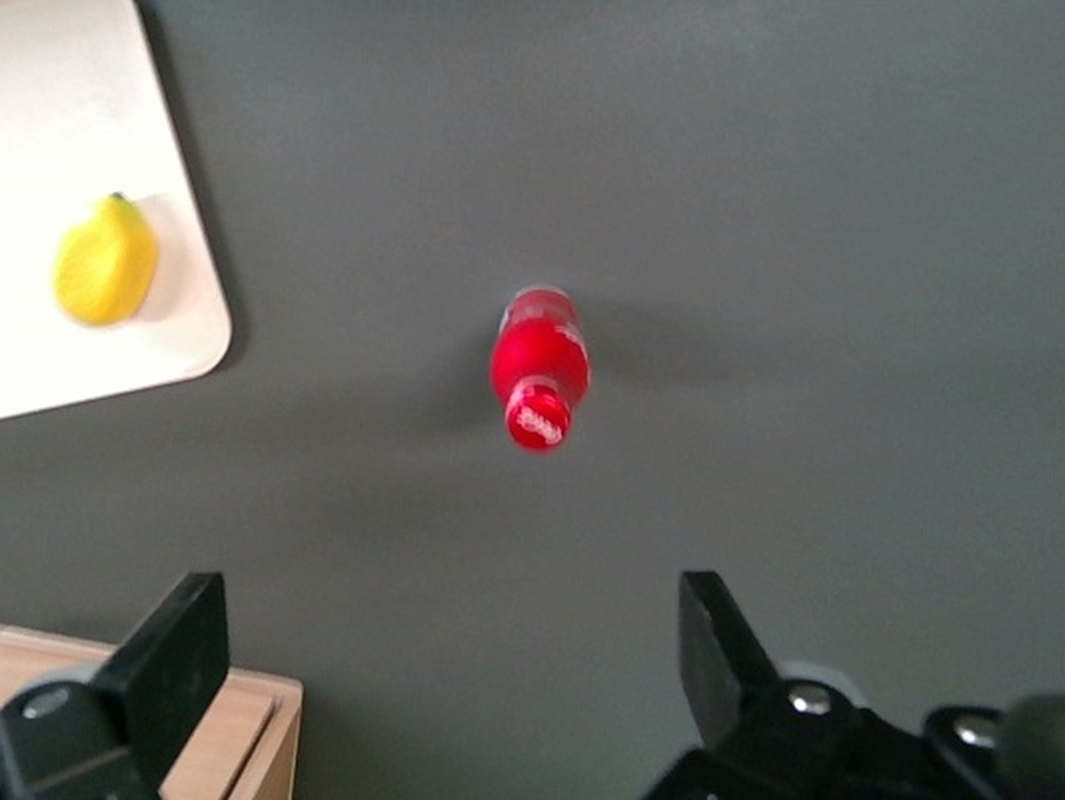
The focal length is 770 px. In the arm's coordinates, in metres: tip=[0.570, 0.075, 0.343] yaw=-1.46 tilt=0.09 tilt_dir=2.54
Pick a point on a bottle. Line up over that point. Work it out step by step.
Bottle: at (538, 355)
Where the gripper would land: (506, 318)
Error right in the image: about 0.019 m
Error up in the image: about -0.005 m
Image right, in the arm's axes = (cos(yaw), sin(yaw)) = (cos(-1.46), sin(-1.46)) = (0.111, -0.994)
Image up, in the arm's axes = (-sin(yaw), cos(yaw)) = (0.994, 0.111)
Move = error right * image right + error up * image up = 0.019 * (0.111, -0.994) + (-0.005) * (0.994, 0.111) = (-0.003, -0.019) m
Goal = tip + move = (0.570, 0.075) + (-0.003, -0.019) = (0.567, 0.056) m
Distance to move = sqrt((-0.003)^2 + (-0.019)^2) = 0.019 m
Lined up already (within 0.02 m)? 0.019 < 0.02, so yes
